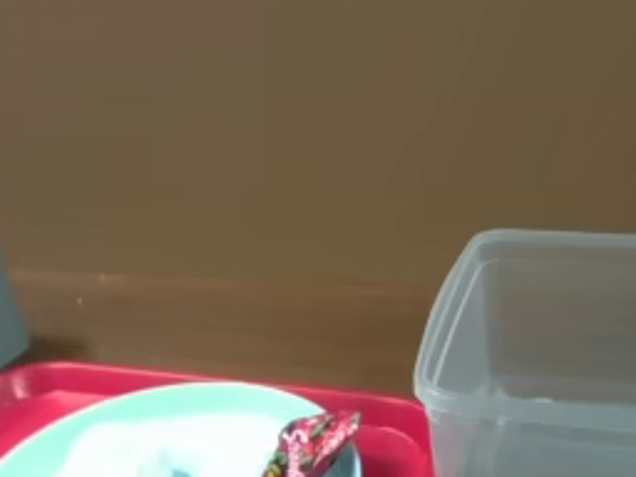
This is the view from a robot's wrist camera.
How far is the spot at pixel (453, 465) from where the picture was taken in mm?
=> 299 mm
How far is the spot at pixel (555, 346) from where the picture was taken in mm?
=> 439 mm
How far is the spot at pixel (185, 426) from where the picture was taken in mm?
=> 451 mm
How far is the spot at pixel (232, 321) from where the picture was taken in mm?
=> 602 mm
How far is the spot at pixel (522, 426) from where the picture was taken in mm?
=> 277 mm
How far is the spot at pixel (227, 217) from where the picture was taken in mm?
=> 668 mm
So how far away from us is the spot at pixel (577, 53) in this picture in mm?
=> 539 mm
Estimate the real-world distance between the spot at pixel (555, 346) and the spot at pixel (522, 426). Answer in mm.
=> 173 mm
